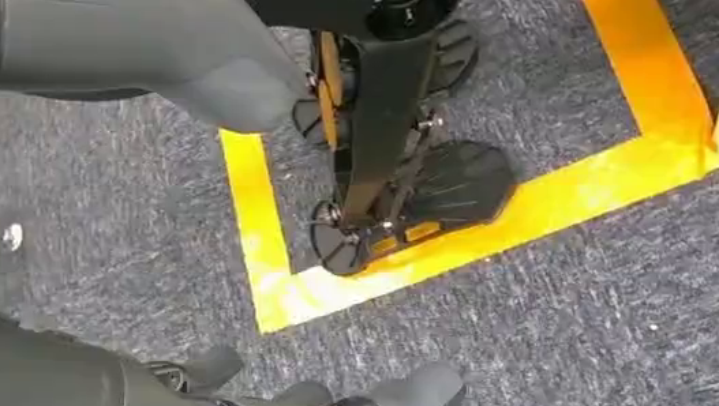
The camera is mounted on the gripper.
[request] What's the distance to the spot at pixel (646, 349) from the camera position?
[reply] 0.574 m
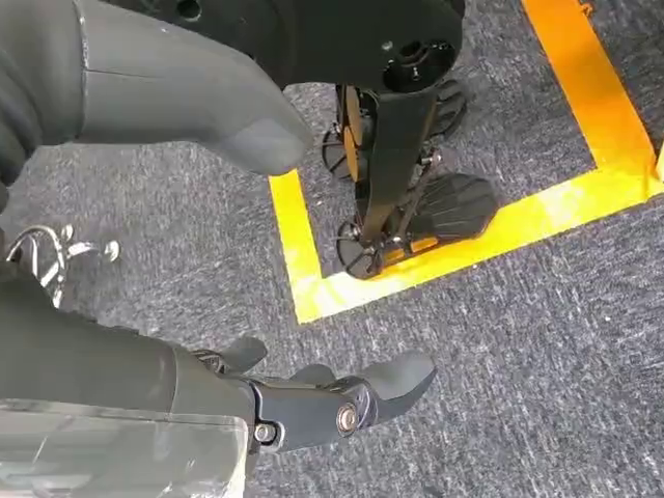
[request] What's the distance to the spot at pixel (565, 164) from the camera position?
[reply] 0.608 m
